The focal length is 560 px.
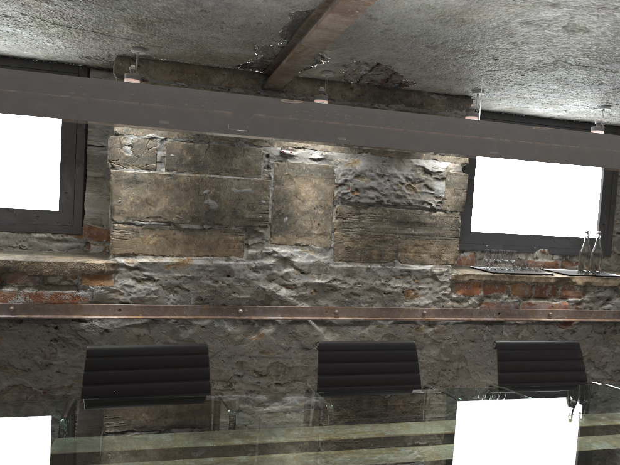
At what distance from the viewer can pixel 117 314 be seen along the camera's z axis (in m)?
2.95

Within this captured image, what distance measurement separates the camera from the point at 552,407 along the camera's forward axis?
7.10 feet

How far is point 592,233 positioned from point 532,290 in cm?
95

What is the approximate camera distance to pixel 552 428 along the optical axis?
6.41 feet

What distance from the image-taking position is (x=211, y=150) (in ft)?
9.97

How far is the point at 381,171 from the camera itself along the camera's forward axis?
10.7ft

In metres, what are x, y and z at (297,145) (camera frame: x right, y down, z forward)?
(-0.07, -0.49, 3.15)

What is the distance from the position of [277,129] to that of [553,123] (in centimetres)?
304

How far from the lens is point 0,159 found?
3144 mm

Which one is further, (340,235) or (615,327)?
(615,327)

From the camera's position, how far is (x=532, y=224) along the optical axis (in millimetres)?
4013

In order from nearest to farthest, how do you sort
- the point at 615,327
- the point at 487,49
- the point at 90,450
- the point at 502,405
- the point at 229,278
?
the point at 90,450 < the point at 502,405 < the point at 487,49 < the point at 229,278 < the point at 615,327

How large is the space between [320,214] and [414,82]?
0.91 m

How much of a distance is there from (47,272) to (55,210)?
0.51m

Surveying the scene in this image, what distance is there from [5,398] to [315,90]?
7.61ft

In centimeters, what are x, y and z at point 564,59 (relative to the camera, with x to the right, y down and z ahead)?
(112, -76, 245)

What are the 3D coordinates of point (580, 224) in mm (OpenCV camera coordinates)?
(2009, -56, 4113)

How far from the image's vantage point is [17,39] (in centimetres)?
271

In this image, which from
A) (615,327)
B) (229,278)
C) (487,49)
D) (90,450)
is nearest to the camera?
(90,450)

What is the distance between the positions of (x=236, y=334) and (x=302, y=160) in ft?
3.45

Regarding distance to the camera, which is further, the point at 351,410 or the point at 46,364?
the point at 46,364

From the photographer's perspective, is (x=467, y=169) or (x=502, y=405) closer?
(x=502, y=405)

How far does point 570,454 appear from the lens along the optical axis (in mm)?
1745
